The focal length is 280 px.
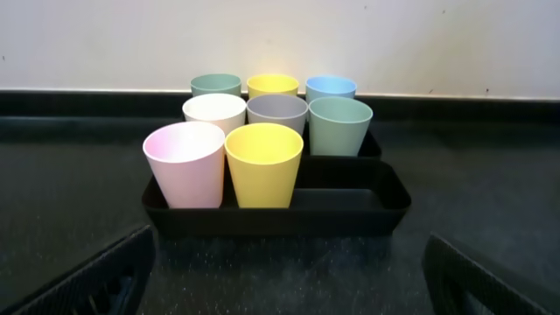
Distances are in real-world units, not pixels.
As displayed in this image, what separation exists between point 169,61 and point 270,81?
170mm

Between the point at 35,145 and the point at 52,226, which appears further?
the point at 35,145

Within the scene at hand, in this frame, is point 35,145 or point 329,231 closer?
point 329,231

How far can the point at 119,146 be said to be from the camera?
42.3cm

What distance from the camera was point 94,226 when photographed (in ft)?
0.965

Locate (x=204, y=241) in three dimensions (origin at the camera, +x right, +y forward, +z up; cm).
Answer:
(-6.9, 28.0, -8.3)

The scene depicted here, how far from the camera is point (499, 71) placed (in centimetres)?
47.6

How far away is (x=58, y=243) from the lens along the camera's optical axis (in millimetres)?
275

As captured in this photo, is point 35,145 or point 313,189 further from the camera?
point 35,145

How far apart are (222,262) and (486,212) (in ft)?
0.990

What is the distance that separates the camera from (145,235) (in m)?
0.094

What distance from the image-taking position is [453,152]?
43.0cm

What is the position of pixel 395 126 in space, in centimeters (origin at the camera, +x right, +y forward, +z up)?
(21.2, 49.5, 5.6)

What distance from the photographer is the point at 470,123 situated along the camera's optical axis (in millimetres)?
512

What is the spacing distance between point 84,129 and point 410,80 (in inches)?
21.62

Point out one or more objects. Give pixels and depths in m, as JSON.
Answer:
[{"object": "tray", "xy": [263, 221], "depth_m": 0.269}]

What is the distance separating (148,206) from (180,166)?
2.32 inches

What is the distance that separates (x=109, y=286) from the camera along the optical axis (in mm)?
77
